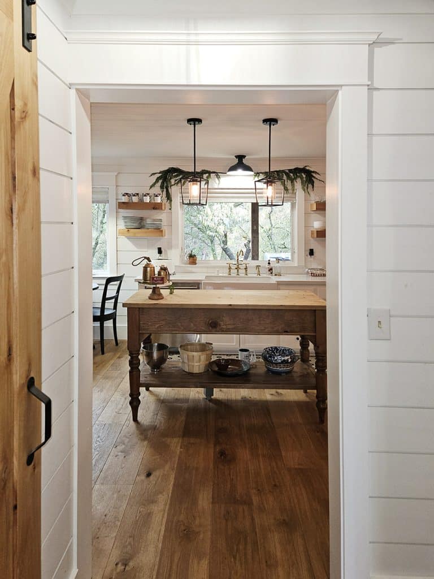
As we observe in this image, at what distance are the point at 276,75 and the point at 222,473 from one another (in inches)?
86.2

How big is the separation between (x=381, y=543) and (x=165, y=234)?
4913 millimetres

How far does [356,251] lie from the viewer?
1610 mm

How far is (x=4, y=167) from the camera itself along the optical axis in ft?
3.49

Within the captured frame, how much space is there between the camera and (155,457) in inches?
115

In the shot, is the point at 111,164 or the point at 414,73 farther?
the point at 111,164

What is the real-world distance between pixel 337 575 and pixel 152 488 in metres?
1.17

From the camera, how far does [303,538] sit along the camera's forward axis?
83.3 inches

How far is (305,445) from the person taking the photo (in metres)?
3.09

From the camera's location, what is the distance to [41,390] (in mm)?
1316

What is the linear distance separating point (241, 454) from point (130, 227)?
149 inches

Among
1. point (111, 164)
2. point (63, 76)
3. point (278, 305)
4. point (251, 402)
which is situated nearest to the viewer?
point (63, 76)

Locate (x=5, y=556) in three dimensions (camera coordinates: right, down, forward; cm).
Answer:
(-52, 66, 111)

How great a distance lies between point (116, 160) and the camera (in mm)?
5957

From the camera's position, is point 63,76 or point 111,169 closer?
point 63,76

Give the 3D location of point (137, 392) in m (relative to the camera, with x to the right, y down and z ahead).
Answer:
(-0.62, 0.80, 3.46)

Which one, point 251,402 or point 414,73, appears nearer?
point 414,73

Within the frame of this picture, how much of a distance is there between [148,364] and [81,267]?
2.15 m

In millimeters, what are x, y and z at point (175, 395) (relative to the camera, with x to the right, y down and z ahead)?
(-386, 984, 4164)

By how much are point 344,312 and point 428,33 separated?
1040 millimetres

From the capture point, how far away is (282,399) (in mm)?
4055

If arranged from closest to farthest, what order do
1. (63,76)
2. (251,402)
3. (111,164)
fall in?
(63,76), (251,402), (111,164)

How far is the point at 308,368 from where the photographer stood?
3762mm
